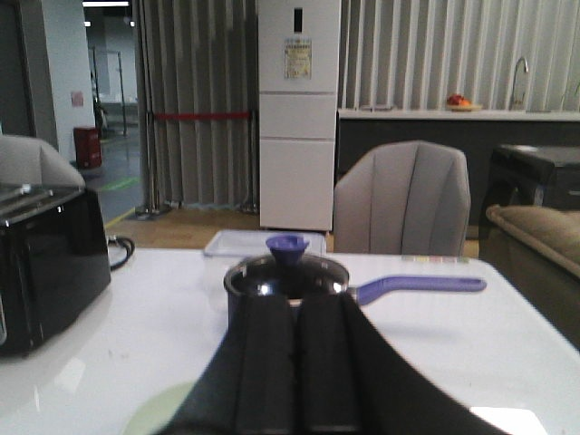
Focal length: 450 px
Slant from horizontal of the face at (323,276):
11°
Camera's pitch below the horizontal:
16°
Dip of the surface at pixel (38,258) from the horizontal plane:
85°
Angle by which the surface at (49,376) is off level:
0°
